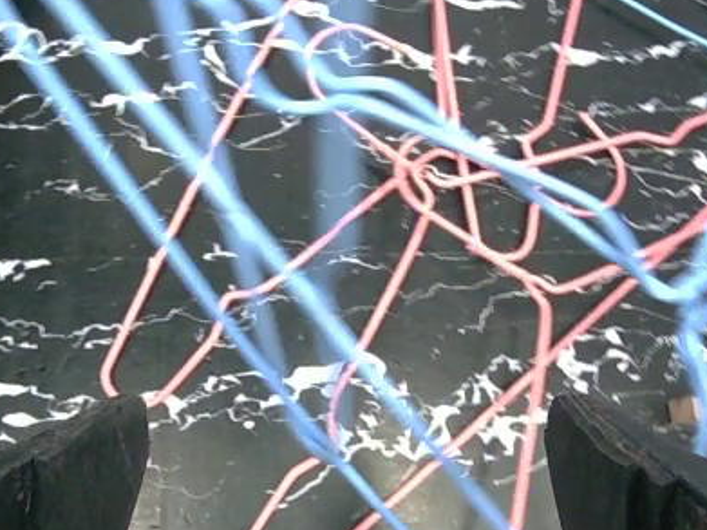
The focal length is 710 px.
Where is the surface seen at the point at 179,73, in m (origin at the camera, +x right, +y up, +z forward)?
(-0.097, 0.107, 0.415)

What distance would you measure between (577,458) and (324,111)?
0.317 metres

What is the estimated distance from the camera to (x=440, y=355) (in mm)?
370

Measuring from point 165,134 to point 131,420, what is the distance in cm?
28.9

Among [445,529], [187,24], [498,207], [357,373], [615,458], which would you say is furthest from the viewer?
[187,24]

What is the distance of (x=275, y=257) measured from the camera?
0.382m

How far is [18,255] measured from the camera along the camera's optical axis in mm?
375

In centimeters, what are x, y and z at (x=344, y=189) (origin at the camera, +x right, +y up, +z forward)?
(-0.5, 4.1, 39.7)

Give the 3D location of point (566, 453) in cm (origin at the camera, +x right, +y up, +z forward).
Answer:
(4.1, -3.6, 13.2)

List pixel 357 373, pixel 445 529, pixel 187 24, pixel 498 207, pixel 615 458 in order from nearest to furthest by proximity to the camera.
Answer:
pixel 615 458, pixel 445 529, pixel 357 373, pixel 498 207, pixel 187 24

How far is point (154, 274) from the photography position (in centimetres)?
37.3

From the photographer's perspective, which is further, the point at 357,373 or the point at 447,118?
the point at 447,118

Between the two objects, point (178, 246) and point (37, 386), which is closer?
point (37, 386)

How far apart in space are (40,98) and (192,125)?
8.4 centimetres

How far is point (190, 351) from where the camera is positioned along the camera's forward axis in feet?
1.191

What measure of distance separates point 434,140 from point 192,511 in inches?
9.36

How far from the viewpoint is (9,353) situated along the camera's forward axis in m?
0.357

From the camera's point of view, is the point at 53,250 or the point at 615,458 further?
the point at 53,250

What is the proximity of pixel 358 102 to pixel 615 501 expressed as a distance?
0.337 meters

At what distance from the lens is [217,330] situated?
366mm

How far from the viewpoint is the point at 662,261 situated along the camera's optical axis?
0.395 m

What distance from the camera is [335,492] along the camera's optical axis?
0.344m

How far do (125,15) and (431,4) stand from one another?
17.9 cm
